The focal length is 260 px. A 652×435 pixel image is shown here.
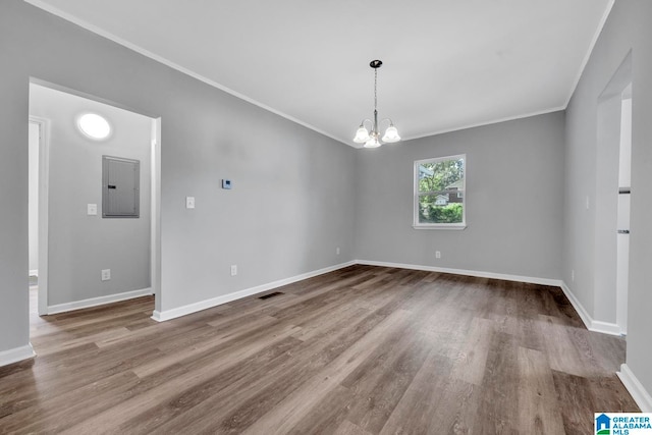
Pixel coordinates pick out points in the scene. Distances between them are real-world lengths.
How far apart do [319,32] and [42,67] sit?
7.12 feet

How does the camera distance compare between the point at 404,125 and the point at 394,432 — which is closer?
the point at 394,432

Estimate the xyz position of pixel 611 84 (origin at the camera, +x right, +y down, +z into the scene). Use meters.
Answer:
(2.26, -1.05, 2.08)

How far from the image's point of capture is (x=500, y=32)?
226 cm

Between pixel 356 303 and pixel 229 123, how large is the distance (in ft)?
9.01

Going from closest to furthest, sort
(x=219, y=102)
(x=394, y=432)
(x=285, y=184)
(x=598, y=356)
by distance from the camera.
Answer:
(x=394, y=432), (x=598, y=356), (x=219, y=102), (x=285, y=184)

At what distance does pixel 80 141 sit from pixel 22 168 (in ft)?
4.39

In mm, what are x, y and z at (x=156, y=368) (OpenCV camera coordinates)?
(-1186, 1054, 1844)

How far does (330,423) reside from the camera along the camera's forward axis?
1.34 meters

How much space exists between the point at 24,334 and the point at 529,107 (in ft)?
20.0

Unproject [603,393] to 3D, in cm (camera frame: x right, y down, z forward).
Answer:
(163, 103, 155)

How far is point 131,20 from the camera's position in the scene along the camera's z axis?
2164 mm

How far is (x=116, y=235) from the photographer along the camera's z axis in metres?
3.34

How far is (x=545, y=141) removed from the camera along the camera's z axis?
4.06 meters

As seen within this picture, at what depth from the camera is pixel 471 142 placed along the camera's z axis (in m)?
4.66

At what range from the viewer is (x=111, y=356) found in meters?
2.00

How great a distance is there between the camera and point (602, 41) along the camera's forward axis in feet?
7.16

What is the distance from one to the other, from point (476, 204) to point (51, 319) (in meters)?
5.90

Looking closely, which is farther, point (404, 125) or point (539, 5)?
point (404, 125)

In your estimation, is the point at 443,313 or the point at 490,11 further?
the point at 443,313

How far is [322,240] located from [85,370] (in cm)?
364

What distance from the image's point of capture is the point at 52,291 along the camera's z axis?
2.84 metres

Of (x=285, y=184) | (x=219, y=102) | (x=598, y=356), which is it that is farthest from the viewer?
(x=285, y=184)
